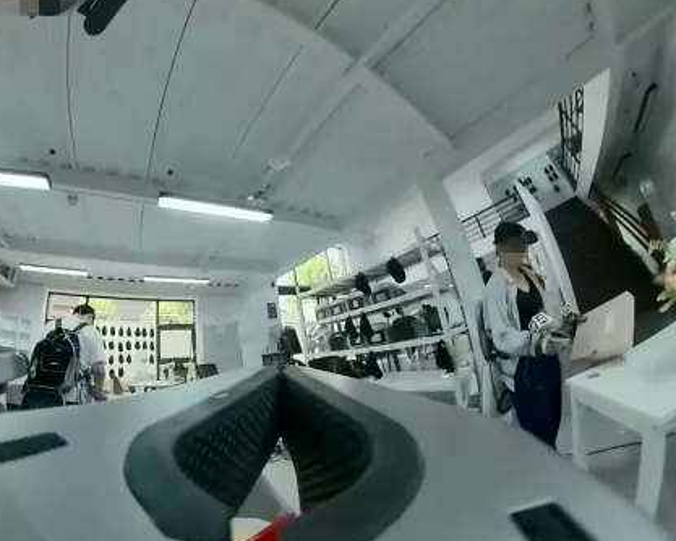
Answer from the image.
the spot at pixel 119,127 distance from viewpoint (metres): 1.26
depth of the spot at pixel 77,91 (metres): 0.83
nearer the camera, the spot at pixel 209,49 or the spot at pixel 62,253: spot at pixel 209,49
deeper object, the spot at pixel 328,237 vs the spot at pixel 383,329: spot at pixel 328,237
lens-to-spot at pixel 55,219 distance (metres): 1.82
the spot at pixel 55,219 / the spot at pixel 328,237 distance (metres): 4.02
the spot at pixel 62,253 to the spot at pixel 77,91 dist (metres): 2.96
